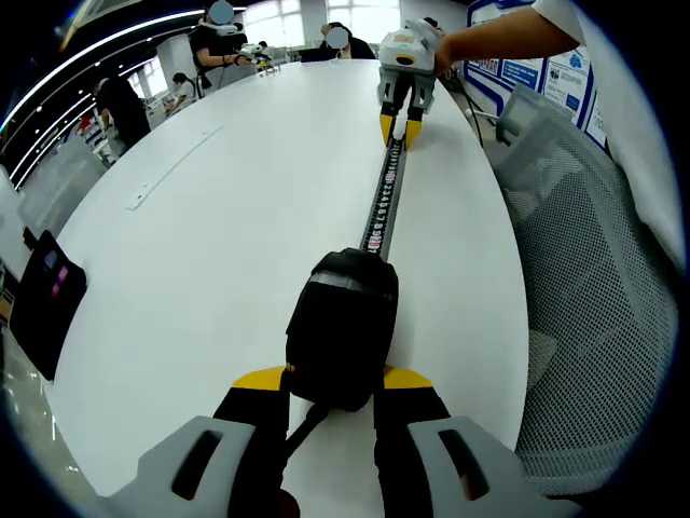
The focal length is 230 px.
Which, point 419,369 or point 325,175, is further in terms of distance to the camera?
point 325,175

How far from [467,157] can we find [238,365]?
41.7cm

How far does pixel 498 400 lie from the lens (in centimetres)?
12.5

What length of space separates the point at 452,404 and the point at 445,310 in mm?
78

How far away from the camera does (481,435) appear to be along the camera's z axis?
0.156 ft

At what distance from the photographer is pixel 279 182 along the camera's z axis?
0.896 ft

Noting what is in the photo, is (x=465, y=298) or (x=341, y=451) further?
(x=465, y=298)

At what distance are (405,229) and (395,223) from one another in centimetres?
1.2

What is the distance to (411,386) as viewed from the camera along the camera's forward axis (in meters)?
0.09

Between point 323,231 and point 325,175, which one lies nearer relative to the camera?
point 323,231

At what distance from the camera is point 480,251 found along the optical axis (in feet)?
0.67

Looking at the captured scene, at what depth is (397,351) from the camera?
158mm

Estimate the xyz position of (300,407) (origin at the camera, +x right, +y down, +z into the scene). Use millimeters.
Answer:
(-27, 101, 136)

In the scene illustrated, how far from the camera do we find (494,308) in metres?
0.17

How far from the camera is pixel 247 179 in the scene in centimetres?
28.4

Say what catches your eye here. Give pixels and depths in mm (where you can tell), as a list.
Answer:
- case [342, 325]: 83 mm
- grey mesh chair [589, 302]

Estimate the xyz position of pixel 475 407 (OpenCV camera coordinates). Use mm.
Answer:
(105, 111, 126)

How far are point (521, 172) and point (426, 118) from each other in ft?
0.83
